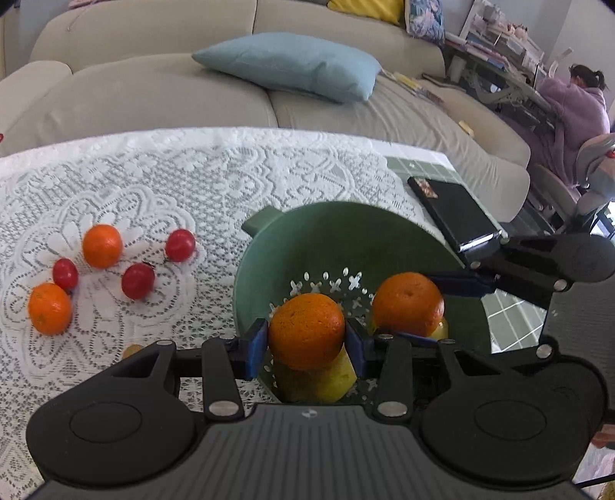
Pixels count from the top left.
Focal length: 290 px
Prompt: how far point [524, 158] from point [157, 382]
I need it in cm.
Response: 128.9

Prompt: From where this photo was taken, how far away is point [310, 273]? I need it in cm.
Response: 27.6

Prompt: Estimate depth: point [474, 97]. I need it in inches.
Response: 46.8

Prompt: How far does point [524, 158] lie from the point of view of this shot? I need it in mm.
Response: 869

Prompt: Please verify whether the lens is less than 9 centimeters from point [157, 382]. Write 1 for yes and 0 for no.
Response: 1

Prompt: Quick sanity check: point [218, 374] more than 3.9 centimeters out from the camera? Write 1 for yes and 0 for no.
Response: 1

